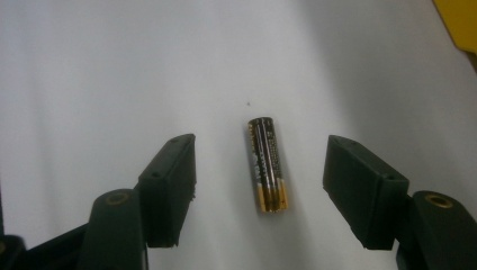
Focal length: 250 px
[INFO] physical length of the battery at pixel (267,164): 4.8 cm
[INFO] required jaw opening for the battery at pixel (267,164): 1.3 cm
[INFO] closer to viewer the white desk at pixel (84,68) vs the battery at pixel (267,164): the battery
